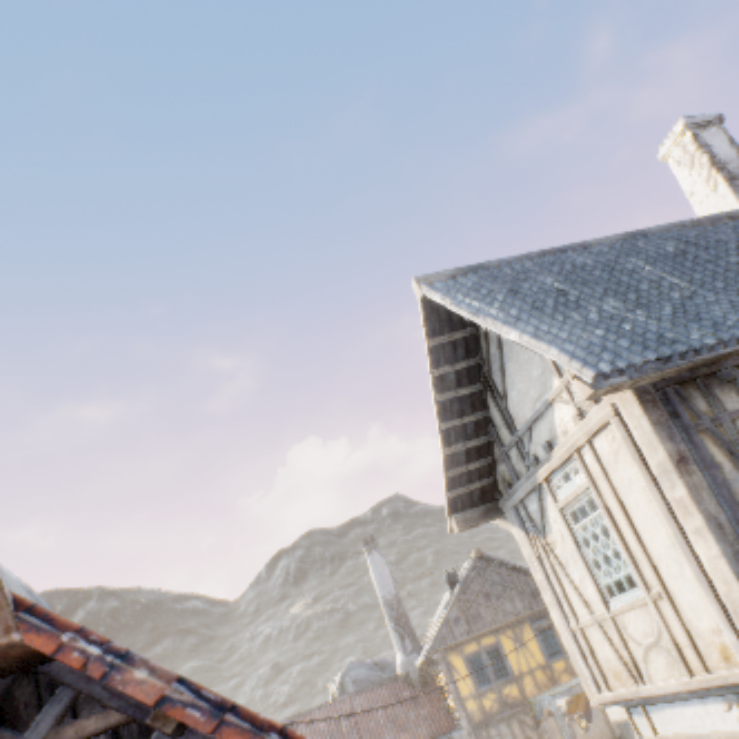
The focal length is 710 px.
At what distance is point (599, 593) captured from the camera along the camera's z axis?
8.72 metres

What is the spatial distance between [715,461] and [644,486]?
77 cm

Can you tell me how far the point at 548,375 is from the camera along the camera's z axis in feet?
29.5

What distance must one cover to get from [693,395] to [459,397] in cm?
379

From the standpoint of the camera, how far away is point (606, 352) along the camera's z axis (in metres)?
7.11

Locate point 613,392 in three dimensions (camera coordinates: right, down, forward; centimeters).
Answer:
(244, 26, 704)

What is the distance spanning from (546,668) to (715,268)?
72.1ft

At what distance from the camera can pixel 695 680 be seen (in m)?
7.31

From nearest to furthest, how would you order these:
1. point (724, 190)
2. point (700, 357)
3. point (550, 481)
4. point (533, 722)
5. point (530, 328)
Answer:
point (700, 357), point (530, 328), point (550, 481), point (724, 190), point (533, 722)

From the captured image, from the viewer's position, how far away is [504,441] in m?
10.5

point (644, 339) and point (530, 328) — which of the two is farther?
point (530, 328)

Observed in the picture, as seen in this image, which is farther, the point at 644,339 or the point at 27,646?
the point at 644,339

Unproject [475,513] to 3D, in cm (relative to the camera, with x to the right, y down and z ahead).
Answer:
(167, 228, 1096)

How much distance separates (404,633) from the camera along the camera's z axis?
32.2 meters

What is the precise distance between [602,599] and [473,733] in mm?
20723

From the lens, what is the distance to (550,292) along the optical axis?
9147 mm

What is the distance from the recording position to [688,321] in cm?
772

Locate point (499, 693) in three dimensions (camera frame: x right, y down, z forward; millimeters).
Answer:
(5080, 12615, 26809)

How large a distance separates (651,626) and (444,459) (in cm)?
378

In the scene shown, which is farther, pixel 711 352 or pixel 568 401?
pixel 568 401

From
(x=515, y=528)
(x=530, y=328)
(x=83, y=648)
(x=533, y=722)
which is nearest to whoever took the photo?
(x=83, y=648)

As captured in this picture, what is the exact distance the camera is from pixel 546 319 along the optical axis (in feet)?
27.5

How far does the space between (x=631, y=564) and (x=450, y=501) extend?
3.39m
